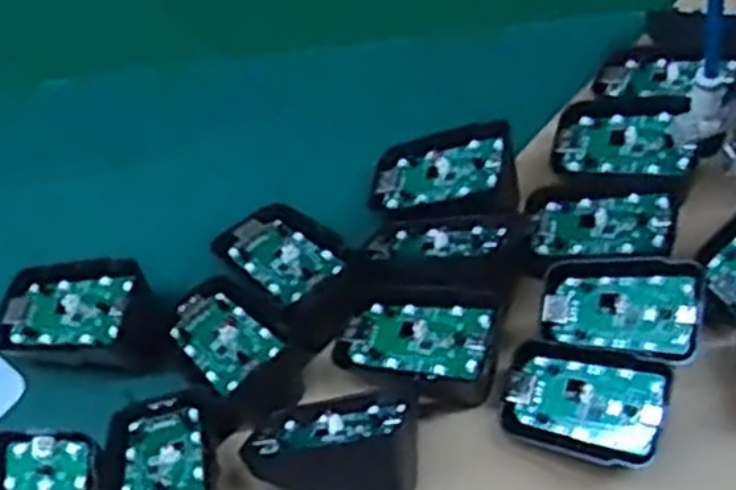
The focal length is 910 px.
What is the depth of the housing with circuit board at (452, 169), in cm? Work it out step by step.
Opposite edges: (371, 183), (517, 174)
True span ≈ 6.9 cm
Apparent span = √((517 - 371)² + (183 - 174)²) = 146 px
Distance from the camera = focal length × true span / apparent span = 910 × 6.9 / 146 = 43.0 cm
